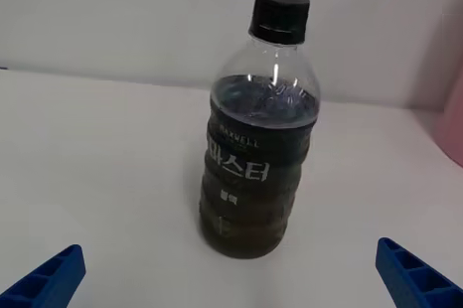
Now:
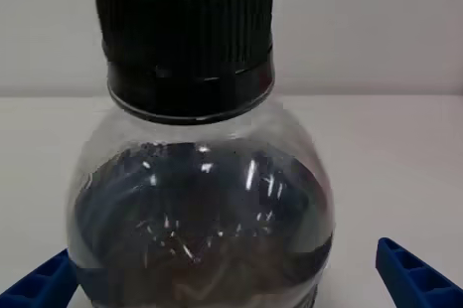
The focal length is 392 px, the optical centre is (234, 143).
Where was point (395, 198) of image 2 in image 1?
[352, 159]
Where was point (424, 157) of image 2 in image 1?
[373, 140]
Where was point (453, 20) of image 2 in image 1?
[397, 54]
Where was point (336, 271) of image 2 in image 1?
[312, 191]
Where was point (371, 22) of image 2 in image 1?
[343, 50]
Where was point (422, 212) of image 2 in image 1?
[368, 168]
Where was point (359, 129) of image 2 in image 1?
[331, 121]
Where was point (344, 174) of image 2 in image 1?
[320, 144]
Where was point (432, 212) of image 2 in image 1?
[375, 168]
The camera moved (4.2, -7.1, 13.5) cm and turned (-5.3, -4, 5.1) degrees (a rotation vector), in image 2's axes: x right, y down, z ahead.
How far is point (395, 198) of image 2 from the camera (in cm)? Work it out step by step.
Match in image 1: (352, 159)
Lens distortion: small
Corrected for the turn = (352, 159) rotated by (5.3, 4, -5.1) degrees = (382, 111)
Shift in y = 111 - 198 = -87 px
Pixels from centre = 111 - 143 = -32 px
Depth = (focal length * move down - pixels from centre * move ahead) / shift = (392 * (-7.1) - (-32) * 13.5) / (-87) = (-2783.2 - (-432)) / (-87) = -2351.2 / (-87) = 27.0 cm
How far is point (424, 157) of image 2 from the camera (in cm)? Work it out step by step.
Match in image 1: (373, 140)
Lens distortion: small
Corrected for the turn = (373, 140) rotated by (5.3, 4, -5.1) degrees = (403, 89)
Shift in y = 89 - 157 = -68 px
Pixels from centre = 89 - 143 = -54 px
Depth = (focal length * move down - pixels from centre * move ahead) / shift = (392 * (-7.1) - (-54) * 13.5) / (-68) = (-2783.2 - (-729)) / (-68) = -2054.2 / (-68) = 30.2 cm
